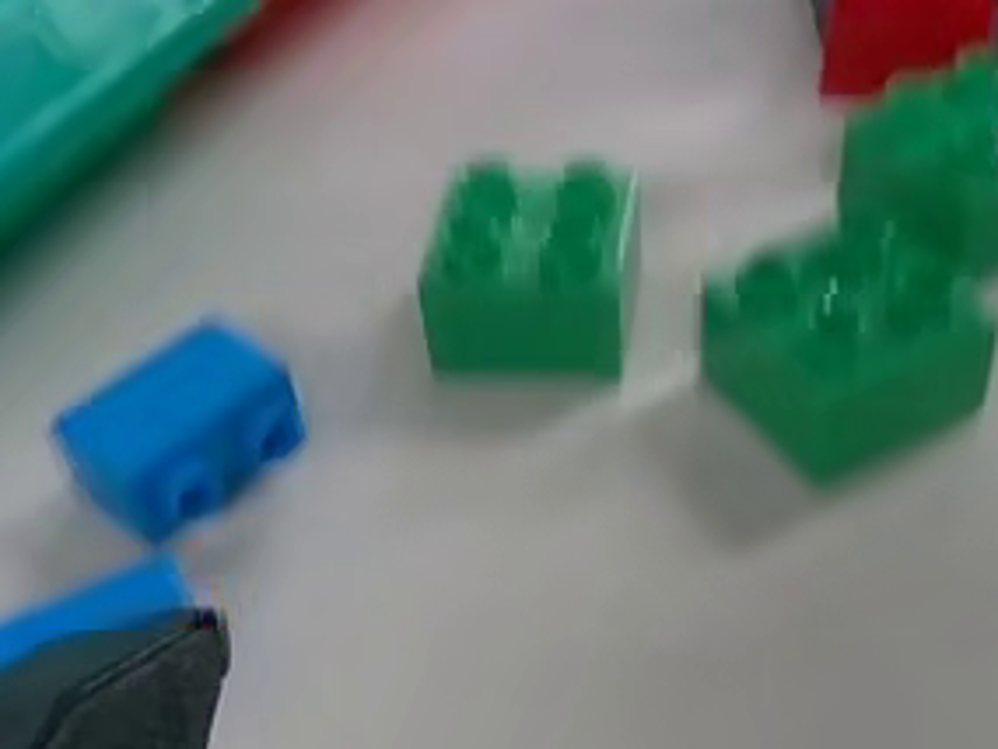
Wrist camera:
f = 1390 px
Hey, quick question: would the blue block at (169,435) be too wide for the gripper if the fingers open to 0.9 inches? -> yes
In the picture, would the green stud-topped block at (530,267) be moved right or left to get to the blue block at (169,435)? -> left
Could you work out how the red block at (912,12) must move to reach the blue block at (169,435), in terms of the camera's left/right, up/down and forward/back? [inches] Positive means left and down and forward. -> [4.8, 3.5, -2.5]
